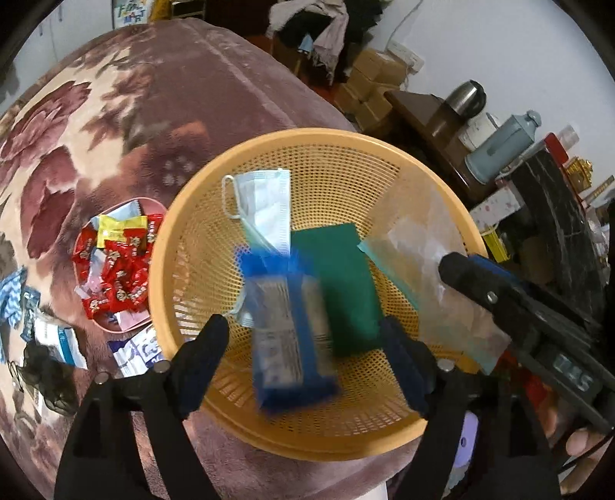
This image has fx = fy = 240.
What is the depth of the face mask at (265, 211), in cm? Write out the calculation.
Actual span ≈ 6.7 cm
Edge pixels: (223, 211), (290, 211)
Span in the image = 290 - 223 = 67 px
Distance from the camera = focal length · actual span / span in the image = 240 · 6.7 / 67 = 24.0 cm
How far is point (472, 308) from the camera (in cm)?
11.6
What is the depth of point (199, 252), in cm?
19.1
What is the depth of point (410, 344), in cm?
8.4
